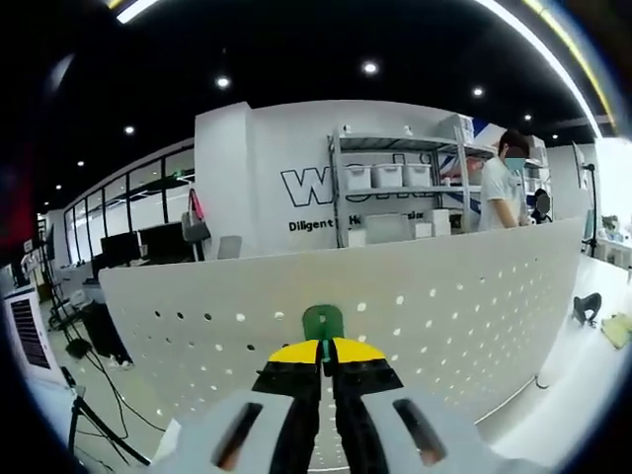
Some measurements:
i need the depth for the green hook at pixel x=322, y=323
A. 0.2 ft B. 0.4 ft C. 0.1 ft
B
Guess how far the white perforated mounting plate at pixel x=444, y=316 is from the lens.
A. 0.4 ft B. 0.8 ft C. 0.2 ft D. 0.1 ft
A
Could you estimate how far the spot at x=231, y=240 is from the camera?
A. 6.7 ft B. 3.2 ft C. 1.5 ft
A
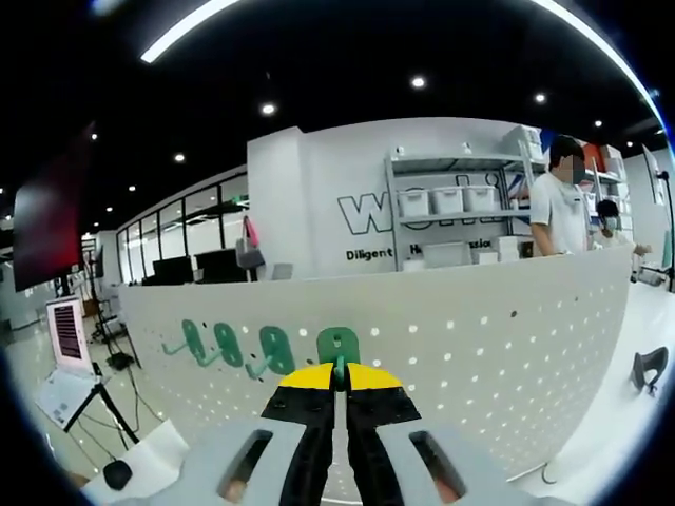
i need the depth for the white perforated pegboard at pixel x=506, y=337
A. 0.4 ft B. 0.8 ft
A
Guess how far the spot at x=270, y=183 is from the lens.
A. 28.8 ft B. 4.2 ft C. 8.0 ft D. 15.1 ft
C
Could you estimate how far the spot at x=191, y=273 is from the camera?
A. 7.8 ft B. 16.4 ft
A
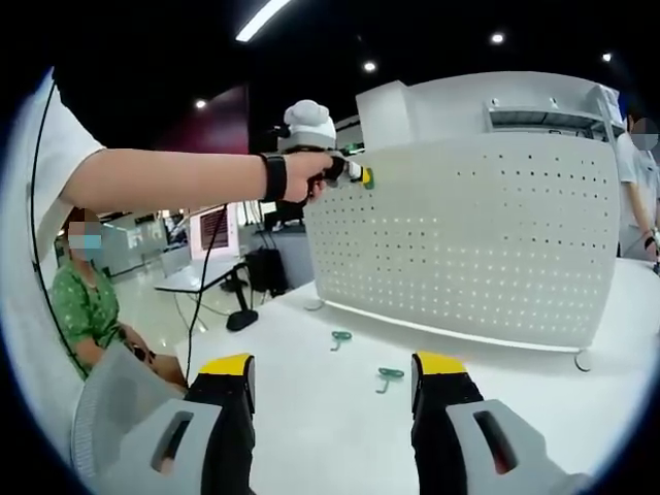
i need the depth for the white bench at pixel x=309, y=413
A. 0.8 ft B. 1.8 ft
A
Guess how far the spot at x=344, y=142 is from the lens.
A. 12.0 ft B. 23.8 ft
A
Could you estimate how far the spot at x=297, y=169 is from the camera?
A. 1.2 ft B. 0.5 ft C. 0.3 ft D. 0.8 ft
D
